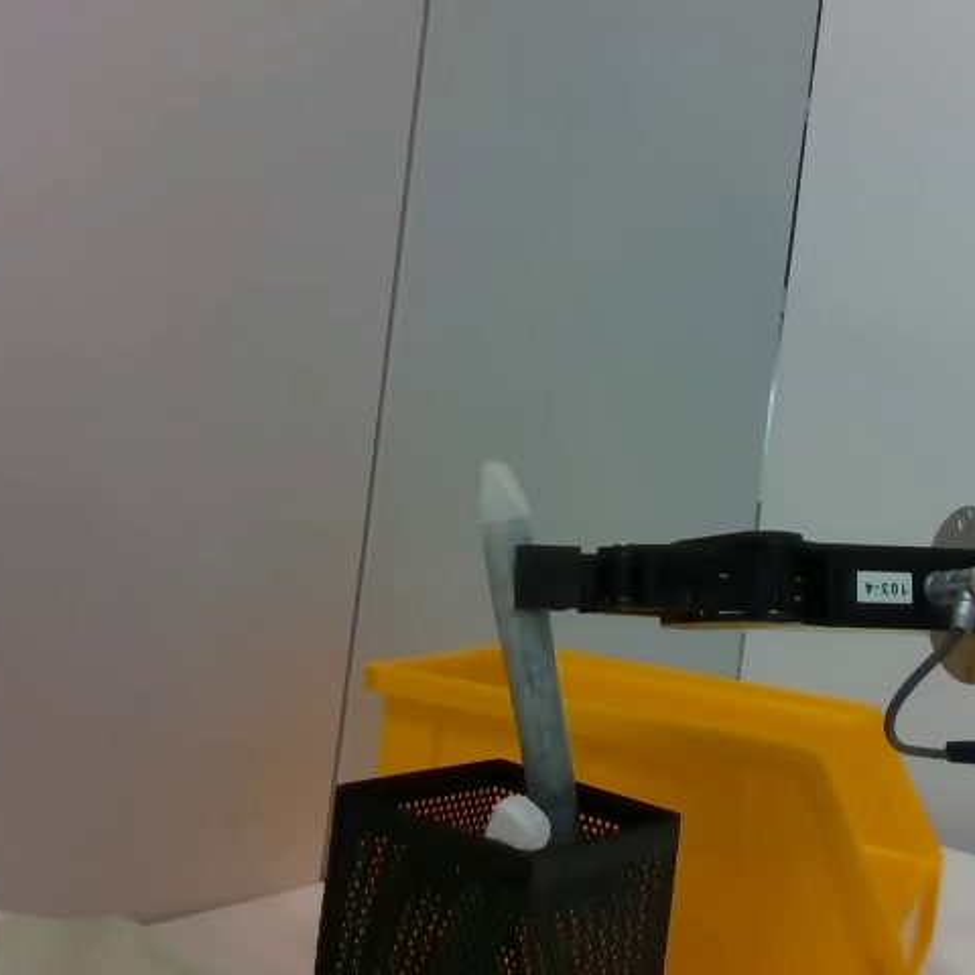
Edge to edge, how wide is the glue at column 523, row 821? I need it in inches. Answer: 0.6 in
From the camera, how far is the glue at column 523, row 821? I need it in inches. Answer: 12.2 in
